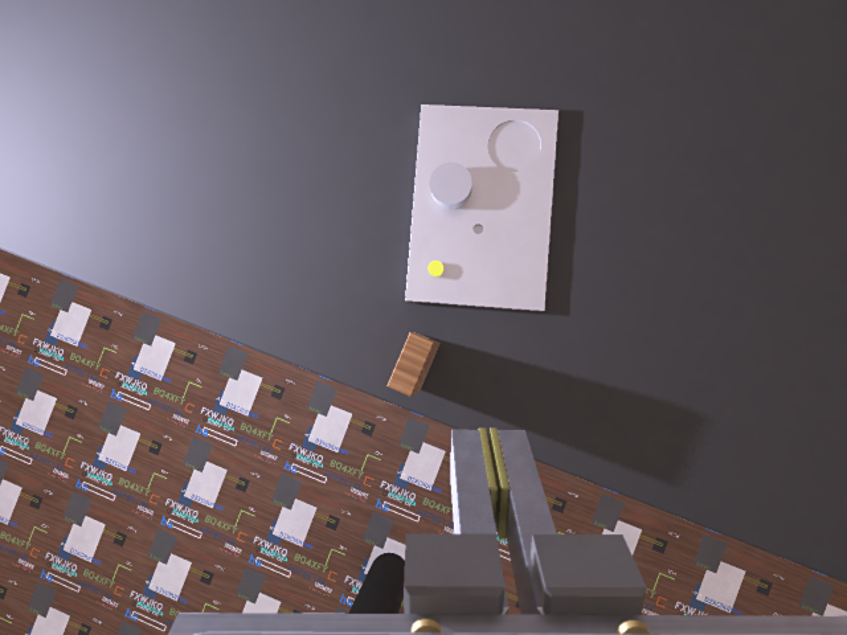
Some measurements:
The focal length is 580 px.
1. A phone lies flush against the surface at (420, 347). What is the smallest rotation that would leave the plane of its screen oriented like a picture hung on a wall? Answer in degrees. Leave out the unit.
90
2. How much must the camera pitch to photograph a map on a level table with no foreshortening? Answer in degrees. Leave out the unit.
6
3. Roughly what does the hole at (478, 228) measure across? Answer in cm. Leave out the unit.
0.9
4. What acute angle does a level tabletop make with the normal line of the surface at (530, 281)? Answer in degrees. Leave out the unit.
90
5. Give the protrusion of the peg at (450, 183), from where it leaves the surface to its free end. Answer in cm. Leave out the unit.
1.7
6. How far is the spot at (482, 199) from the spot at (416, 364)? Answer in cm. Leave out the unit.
16.9
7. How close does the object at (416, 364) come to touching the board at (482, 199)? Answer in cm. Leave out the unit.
2.9
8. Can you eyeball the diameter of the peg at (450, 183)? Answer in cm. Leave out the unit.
3.7
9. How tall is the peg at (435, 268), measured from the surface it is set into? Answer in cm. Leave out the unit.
0.8
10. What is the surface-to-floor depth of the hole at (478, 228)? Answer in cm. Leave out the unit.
0.5
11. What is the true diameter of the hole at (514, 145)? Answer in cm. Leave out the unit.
4.7
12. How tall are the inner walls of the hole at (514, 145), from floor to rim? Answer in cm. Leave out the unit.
0.3
